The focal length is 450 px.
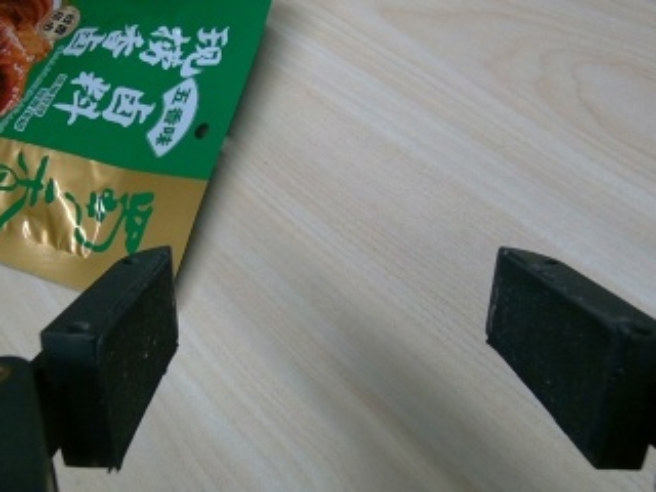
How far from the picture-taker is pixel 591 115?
0.580 feet

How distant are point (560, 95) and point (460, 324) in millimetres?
101

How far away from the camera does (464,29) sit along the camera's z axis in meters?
0.20

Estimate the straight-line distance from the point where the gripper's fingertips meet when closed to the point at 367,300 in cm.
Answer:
5.6

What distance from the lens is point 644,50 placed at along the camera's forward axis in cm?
18.3

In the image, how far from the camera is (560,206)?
16.7cm

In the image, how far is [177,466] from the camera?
155 millimetres

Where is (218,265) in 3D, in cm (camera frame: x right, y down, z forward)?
(-4.5, 0.8, 17.9)

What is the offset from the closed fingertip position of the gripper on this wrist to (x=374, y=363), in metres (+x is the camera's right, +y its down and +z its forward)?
(0.016, 0.033, 0.045)

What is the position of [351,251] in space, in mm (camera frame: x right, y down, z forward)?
(9, 2, 173)

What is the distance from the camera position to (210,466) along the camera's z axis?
0.15 metres

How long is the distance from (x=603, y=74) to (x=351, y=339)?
143 millimetres

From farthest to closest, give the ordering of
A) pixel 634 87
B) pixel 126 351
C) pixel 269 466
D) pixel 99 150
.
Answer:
pixel 99 150 → pixel 634 87 → pixel 269 466 → pixel 126 351

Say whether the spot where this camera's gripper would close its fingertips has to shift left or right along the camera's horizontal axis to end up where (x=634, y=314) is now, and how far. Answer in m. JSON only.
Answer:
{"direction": "right", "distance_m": 0.047}

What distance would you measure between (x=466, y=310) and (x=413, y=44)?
0.12 meters

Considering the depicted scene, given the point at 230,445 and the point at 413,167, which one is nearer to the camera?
the point at 230,445

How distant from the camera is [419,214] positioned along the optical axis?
17.4 centimetres

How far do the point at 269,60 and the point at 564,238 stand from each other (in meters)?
0.15

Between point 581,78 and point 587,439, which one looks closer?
point 587,439

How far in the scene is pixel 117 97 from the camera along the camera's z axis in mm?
208

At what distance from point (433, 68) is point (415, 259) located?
0.09 m

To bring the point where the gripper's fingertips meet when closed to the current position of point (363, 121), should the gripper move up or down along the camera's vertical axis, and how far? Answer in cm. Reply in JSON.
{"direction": "up", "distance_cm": 6.1}

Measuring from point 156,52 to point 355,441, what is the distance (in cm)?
19.8

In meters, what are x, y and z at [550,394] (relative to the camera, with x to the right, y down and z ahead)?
(0.041, 0.027, 0.085)

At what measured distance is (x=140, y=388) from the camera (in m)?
0.08

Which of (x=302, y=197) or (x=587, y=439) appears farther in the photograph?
(x=302, y=197)

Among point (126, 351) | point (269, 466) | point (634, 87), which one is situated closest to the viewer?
point (126, 351)
